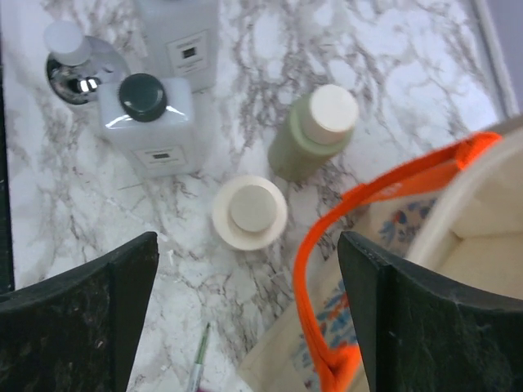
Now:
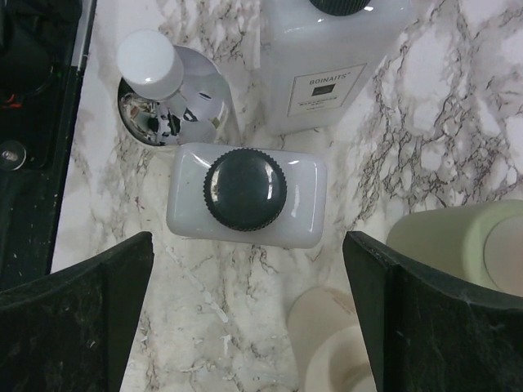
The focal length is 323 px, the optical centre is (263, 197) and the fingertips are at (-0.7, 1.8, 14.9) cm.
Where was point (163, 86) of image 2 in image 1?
[79, 55]
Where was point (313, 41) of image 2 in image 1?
[166, 15]
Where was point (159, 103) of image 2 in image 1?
[78, 68]
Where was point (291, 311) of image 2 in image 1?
[212, 220]
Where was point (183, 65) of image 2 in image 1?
[90, 45]
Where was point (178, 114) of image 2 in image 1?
[92, 75]
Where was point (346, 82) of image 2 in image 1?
[202, 44]
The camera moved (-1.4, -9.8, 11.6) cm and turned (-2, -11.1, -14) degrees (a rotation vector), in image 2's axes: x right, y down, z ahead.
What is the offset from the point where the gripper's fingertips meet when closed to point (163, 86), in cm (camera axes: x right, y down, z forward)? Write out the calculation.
Match in image 1: (79, 55)
Lens distortion: too large to triangulate
Estimated depth ≈ 16.4 cm
Right of the camera = (x - centre x) × depth / focal length = (163 - 263) × 16.4 / 323 = -5.1 cm
Down from the camera = (y - centre y) × depth / focal length = (86 - 197) × 16.4 / 323 = -5.6 cm
From the fingertips = (right, down, depth) - fingertips = (-5.1, -5.6, 16.4) - (-0.7, 1.8, 14.9) = (-4.4, -7.4, 1.5) cm
Between the fingers? no
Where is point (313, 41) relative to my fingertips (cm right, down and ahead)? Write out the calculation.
Match in image 1: (166, 15)
Lens distortion: too large to triangulate
Estimated depth ≈ 16.6 cm
Right of the camera = (x - centre x) × depth / focal length = (313 - 263) × 16.6 / 323 = 2.6 cm
Down from the camera = (y - centre y) × depth / focal length = (41 - 197) × 16.6 / 323 = -8.0 cm
From the fingertips = (right, down, depth) - fingertips = (2.6, -8.0, 16.6) - (-0.7, 1.8, 14.9) = (3.3, -9.8, 1.7) cm
Between the fingers? no
